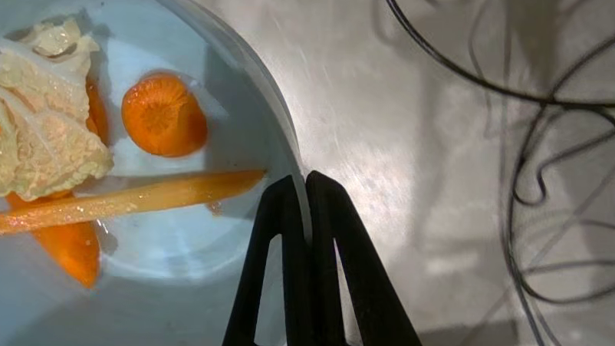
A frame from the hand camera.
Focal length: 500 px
What depth would a depth sensor at the camera report for point (435,222)?

Its depth is about 58.2 centimetres.

Distance of point (383,239) from the lens?

It's roughly 58.9 centimetres from the lens.

What is the distance between point (435,222) and point (422,268), measured point to point?

Just about 6.0 centimetres.

